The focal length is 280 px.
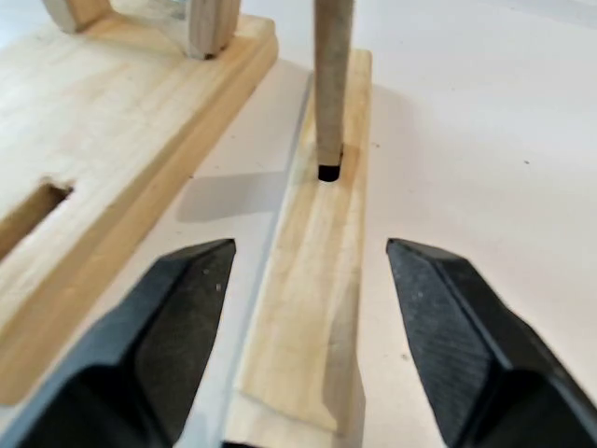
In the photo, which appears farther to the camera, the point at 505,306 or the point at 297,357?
the point at 297,357

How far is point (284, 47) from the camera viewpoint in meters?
0.221

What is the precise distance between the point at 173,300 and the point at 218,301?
26 millimetres

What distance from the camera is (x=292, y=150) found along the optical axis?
0.162m

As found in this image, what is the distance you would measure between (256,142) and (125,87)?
0.070 m

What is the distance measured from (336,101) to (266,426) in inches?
3.93

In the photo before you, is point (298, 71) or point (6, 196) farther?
point (298, 71)

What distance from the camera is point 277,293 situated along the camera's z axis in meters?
0.090

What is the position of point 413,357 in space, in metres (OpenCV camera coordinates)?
(0.033, 0.035, 0.084)

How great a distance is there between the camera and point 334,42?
0.079 m

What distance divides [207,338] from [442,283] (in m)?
0.064

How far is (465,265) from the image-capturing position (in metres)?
0.069

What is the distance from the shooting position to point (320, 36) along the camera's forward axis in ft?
0.255

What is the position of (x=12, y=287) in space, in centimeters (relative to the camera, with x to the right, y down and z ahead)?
(-9.2, 1.5, 8.9)

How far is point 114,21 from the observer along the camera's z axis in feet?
0.581

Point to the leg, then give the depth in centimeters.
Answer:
(331, 195), 11.8 centimeters

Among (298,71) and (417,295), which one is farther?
(298,71)

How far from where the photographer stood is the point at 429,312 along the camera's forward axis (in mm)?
72
